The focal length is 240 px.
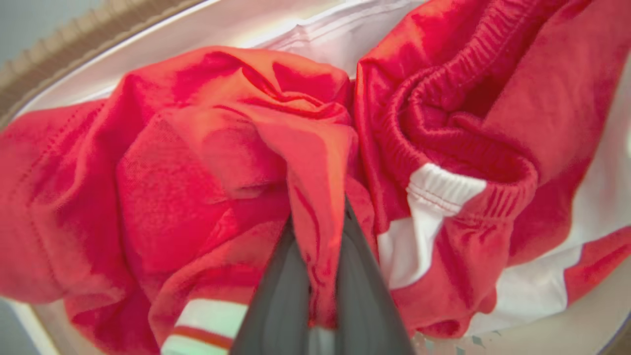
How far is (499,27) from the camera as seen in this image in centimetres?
9.6

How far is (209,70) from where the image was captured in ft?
0.328

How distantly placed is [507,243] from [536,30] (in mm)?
87

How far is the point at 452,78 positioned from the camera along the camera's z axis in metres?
0.106

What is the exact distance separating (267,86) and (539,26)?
0.111 meters

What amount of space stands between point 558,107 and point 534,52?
2.3 cm

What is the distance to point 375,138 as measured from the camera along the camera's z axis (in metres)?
0.118

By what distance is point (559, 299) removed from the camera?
0.415 feet

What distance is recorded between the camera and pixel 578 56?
0.266 ft

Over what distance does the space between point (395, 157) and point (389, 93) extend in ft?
0.119

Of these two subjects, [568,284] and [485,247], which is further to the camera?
[568,284]

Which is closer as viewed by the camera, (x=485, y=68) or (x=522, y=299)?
(x=485, y=68)

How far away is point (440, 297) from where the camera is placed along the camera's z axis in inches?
3.94

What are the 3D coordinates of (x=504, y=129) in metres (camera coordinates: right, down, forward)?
(0.077, -0.016, 0.096)

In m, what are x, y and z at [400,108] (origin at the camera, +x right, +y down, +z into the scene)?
(0.039, -0.028, 0.113)

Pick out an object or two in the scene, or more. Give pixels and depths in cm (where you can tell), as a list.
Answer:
- clothing [207, 148]
- white liner [320, 35]: 13.7 cm

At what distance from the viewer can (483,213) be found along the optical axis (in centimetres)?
9.5

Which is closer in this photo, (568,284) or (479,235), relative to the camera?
(479,235)
